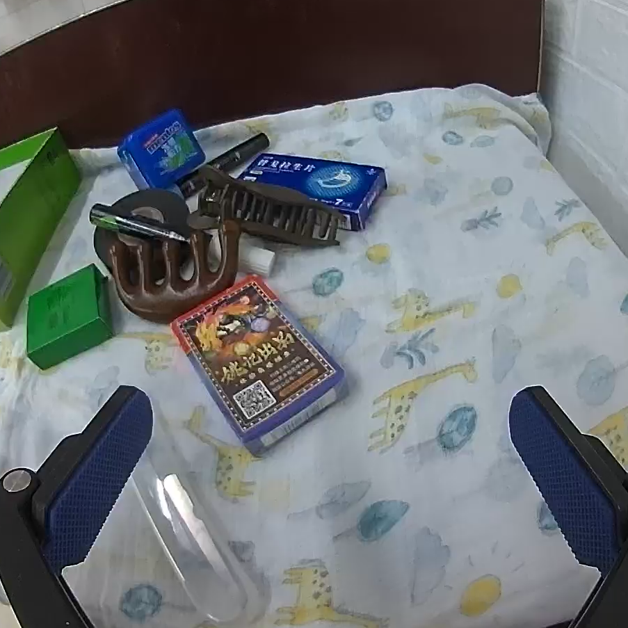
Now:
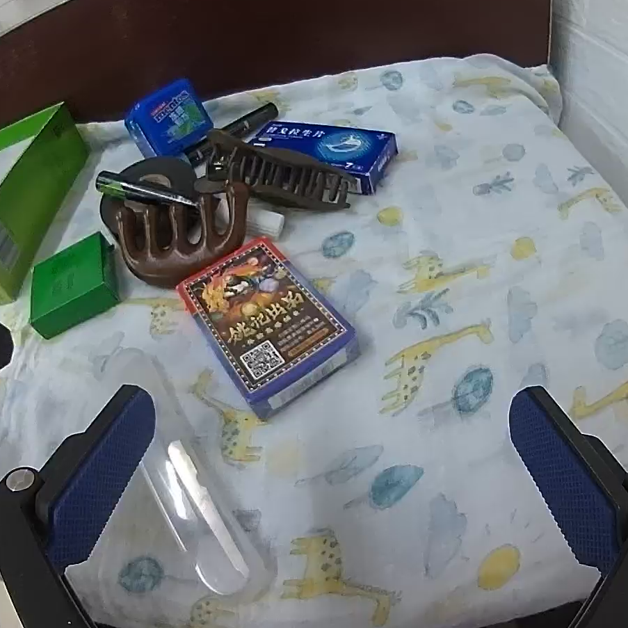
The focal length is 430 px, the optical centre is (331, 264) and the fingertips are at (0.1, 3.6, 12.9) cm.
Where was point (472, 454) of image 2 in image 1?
[456, 489]
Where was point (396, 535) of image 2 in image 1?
[383, 565]
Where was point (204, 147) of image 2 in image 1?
[196, 179]
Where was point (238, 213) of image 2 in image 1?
[230, 250]
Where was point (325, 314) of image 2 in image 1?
[315, 355]
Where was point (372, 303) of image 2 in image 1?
[360, 343]
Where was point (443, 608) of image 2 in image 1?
out of view
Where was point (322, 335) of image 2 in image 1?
[312, 376]
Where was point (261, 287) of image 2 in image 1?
[252, 327]
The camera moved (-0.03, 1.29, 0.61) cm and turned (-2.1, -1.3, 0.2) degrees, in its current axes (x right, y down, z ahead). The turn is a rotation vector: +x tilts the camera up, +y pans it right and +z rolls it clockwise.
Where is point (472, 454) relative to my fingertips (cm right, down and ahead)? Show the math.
Same point in image 1: (456, 489)
Lens distortion: too large to triangulate
Estimated depth ≈ 15.8 cm
Right of the camera ≈ 5.8 cm
Down from the camera ≈ 7.8 cm
Offset = (right, down, depth) - fingertips = (5.8, 7.8, 15.8) - (0.1, 3.6, 12.9) = (5.7, 4.2, 2.9) cm
If I closed now, would that point be between the fingertips? no
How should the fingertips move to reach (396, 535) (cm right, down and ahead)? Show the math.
Same point in image 1: (383, 565)
Lens distortion: too large to triangulate
Estimated depth ≈ 14.0 cm
Right of the camera ≈ 2.5 cm
Down from the camera ≈ 10.4 cm
Offset = (right, down, depth) - fingertips = (2.5, 10.4, 14.0) - (0.1, 3.6, 12.9) = (2.4, 6.8, 1.1) cm
If I closed now, would that point be between the fingertips? no
